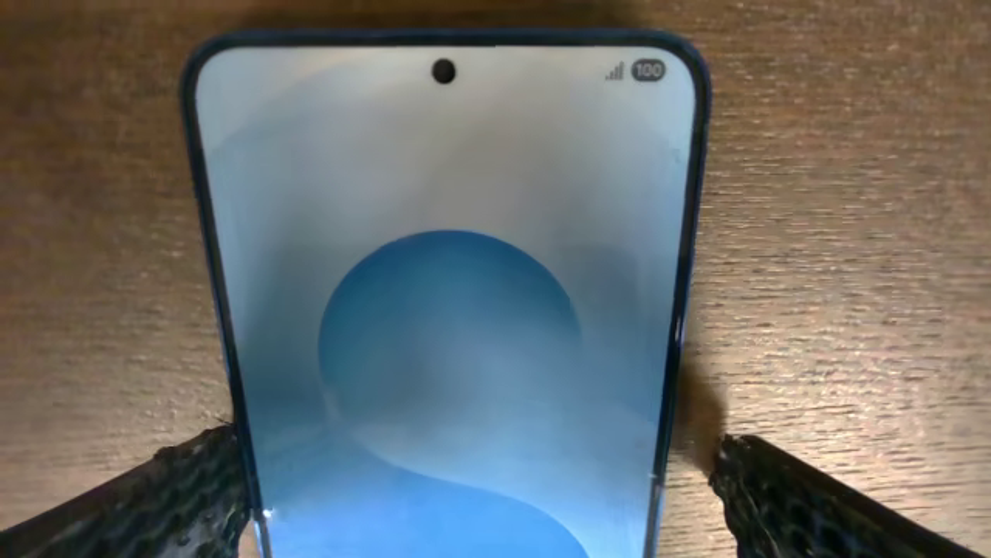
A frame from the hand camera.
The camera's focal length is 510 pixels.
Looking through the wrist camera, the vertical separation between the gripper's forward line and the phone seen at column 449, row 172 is 5.4 centimetres up.
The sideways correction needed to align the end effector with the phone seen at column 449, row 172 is 0.6 centimetres to the left.
